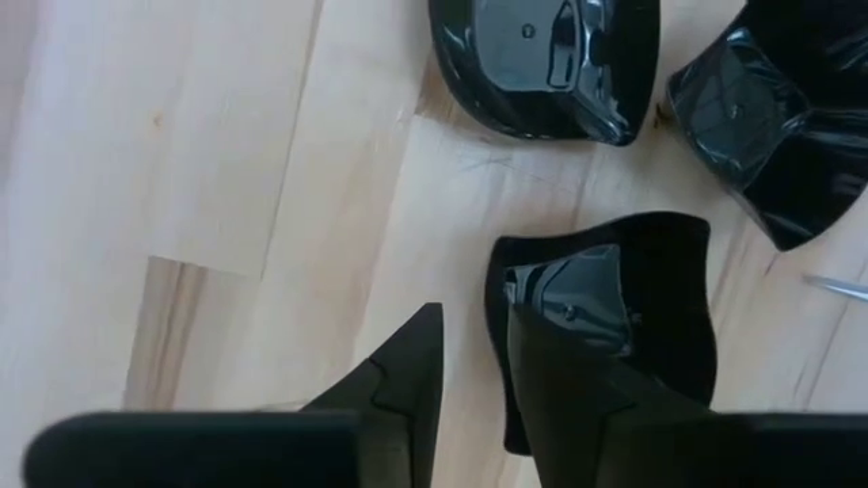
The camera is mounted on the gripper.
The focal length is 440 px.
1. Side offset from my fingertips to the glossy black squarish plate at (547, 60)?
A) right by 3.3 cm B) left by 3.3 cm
A)
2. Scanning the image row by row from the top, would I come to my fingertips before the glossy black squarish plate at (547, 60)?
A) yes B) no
B)
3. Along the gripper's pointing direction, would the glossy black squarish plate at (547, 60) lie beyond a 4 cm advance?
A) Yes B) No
A)
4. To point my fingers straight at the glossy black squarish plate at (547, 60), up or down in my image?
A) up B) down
A)
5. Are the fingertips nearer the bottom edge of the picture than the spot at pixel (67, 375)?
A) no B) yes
A)
